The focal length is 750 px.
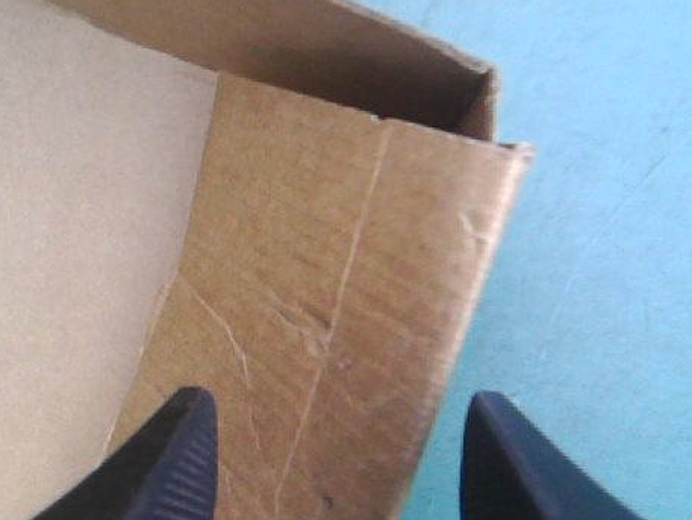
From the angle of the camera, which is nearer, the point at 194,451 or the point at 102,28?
the point at 194,451

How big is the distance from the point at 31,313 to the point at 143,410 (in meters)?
0.047

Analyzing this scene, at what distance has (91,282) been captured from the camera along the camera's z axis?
8.91 inches

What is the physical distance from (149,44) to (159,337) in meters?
0.085

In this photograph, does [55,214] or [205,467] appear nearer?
[205,467]

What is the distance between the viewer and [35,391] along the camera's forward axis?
0.231 m

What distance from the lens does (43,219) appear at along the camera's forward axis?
0.734 feet

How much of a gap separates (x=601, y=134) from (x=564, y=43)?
0.029 m

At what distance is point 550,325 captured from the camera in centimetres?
23.3

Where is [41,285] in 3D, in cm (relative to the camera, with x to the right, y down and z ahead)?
(-9.2, 0.8, 22.7)

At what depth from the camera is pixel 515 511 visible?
0.307 feet

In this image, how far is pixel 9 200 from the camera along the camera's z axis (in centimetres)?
22.3

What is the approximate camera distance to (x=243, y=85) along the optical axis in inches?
7.94

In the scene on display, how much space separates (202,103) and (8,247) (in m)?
0.073

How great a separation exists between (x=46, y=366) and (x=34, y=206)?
0.161 feet

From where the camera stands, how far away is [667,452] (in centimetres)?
23.8

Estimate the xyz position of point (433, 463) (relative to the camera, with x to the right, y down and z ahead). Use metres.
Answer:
(0.028, 0.065, 0.240)

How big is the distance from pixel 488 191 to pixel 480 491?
0.145 ft

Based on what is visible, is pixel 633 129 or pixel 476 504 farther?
pixel 633 129

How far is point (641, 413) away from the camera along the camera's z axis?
0.236 meters

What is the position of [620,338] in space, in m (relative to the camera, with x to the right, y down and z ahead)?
(0.084, 0.024, 0.233)
